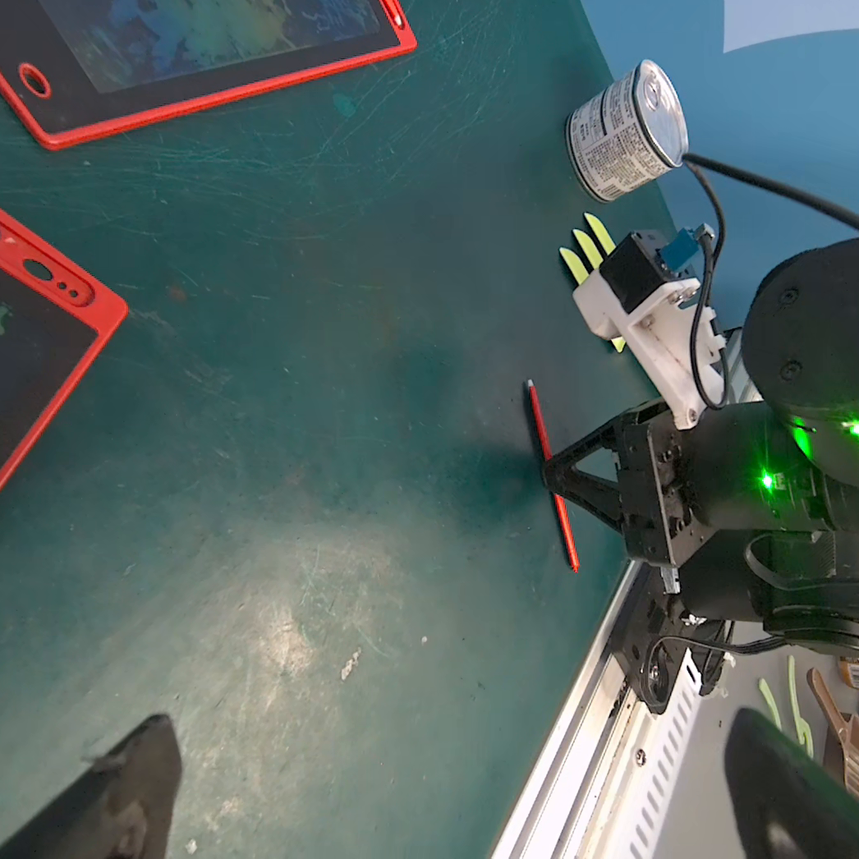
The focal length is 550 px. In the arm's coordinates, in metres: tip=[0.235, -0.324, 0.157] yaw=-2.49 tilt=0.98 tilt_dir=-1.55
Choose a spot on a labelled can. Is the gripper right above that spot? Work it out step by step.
Labelled can: at (624, 128)
Going straight down, the gripper lands at: (191, 638)
Offset right in the picture: about 0.238 m
Offset up in the picture: about 0.302 m
Picture right, in the arm's axes = (cos(yaw), sin(yaw)) = (cos(-2.49), sin(-2.49)) = (-0.795, -0.606)
Picture up, in the arm's axes = (-sin(yaw), cos(yaw)) = (0.606, -0.795)
Move = offset right * picture right + offset up * picture up = 0.238 * (-0.795, -0.606) + 0.302 * (0.606, -0.795) = (-0.006, -0.384) m
Goal = tip + move = (0.235, -0.324) + (-0.006, -0.384) = (0.229, -0.708) m
Distance to move = sqrt((-0.006)^2 + (-0.384)^2) = 0.384 m
Lined up (within 0.02 m)? 0.384 >= 0.02, so no
